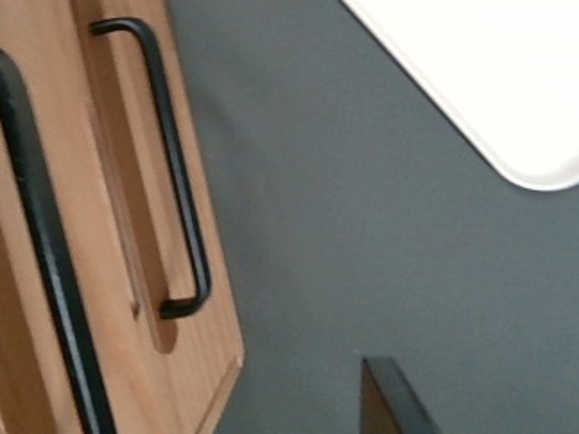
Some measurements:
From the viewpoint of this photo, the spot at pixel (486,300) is 504mm away.
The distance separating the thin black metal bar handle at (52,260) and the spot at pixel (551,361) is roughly 393mm.
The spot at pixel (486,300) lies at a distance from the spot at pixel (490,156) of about 102mm.
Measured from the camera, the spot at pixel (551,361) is 510mm away.
